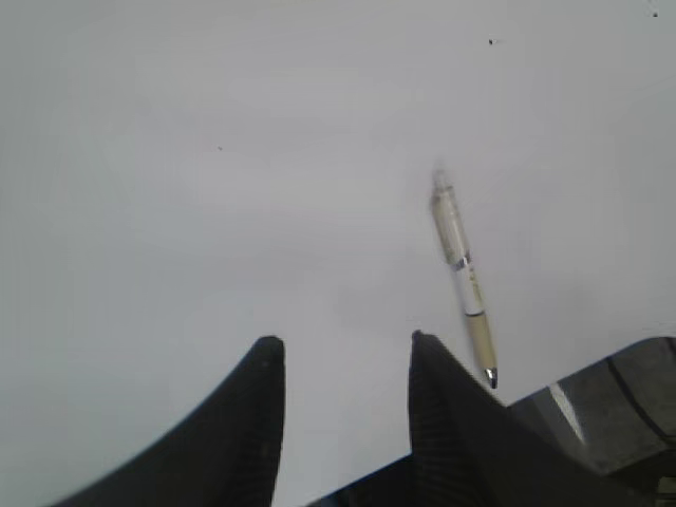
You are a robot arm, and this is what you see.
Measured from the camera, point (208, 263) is 0.31 m away.
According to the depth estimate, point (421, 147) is 0.32 m from the camera.
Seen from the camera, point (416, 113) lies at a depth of 0.31 m.
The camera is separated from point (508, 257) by 0.33 m.
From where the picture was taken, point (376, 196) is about 0.32 m away.
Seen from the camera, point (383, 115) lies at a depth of 0.31 m.
